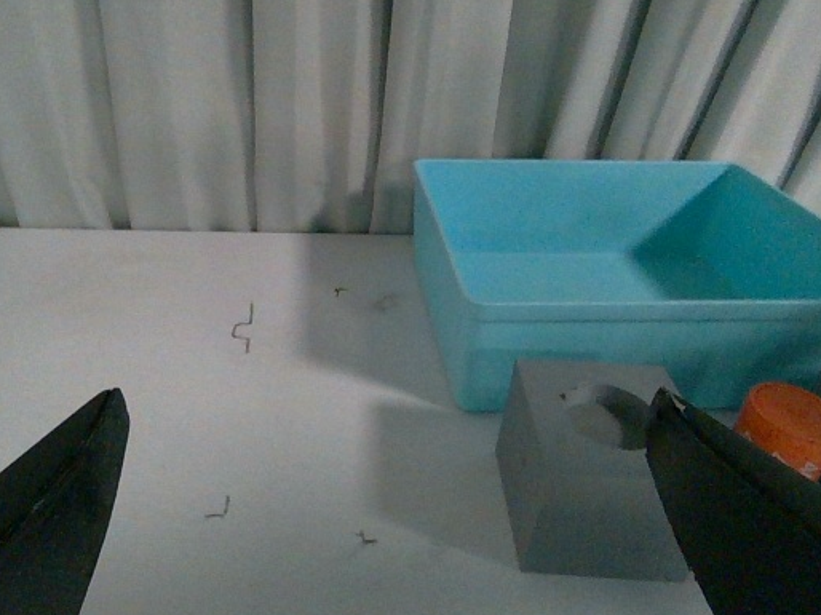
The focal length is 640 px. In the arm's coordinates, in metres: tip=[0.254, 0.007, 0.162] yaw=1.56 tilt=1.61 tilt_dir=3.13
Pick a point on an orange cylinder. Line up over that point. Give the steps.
Orange cylinder: at (783, 419)
Where the gripper would land: below the picture
Offset right in the picture ≈ 0.255 m
Offset up in the picture ≈ 0.188 m
Picture right, in the arm's axes = (cos(yaw), sin(yaw)) = (cos(1.56), sin(1.56)) = (0.011, 1.000)
Picture up, in the arm's axes = (-sin(yaw), cos(yaw)) = (-1.000, 0.011)
Move = offset right × picture right + offset up × picture up = 0.255 × (0.011, 1.000) + 0.188 × (-1.000, 0.011) = (-0.185, 0.257) m
Target = tip + move = (0.254, 0.007) + (-0.185, 0.257) = (0.069, 0.264) m
Distance to move = √((-0.185)² + 0.257²) = 0.317 m
Lined up before the move (within 0.02 m)? 0.317 ≥ 0.02, so no
